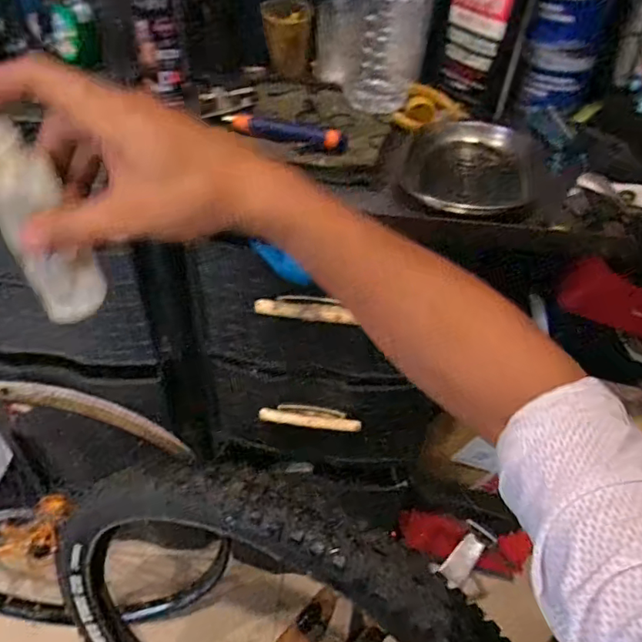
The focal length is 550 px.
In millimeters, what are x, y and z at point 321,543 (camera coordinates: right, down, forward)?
(0, 377, 902)

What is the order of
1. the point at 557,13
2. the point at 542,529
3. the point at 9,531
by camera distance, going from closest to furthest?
the point at 542,529 < the point at 557,13 < the point at 9,531

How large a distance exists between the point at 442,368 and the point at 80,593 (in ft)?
2.370

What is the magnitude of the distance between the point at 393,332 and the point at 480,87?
541 mm

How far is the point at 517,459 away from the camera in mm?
317

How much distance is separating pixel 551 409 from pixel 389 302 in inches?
4.50

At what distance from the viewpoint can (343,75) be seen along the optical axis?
793 mm

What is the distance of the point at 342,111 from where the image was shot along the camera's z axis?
0.740 m

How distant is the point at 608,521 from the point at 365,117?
0.606 metres

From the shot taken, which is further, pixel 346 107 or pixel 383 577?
pixel 383 577

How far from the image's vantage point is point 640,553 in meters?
0.230

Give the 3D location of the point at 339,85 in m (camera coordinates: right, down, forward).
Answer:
(0.024, -0.320, 0.769)

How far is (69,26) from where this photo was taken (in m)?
0.729

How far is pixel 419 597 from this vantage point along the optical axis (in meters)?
0.857

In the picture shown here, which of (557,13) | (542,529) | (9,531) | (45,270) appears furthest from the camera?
(9,531)

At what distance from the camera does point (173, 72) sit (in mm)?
733

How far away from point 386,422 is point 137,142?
0.683 m

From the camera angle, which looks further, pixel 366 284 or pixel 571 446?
pixel 366 284

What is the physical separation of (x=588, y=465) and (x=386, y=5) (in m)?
0.634

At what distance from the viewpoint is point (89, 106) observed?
0.280 metres

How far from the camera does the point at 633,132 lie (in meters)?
0.755

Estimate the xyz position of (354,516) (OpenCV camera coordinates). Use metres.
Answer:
(0.055, 0.329, 0.898)
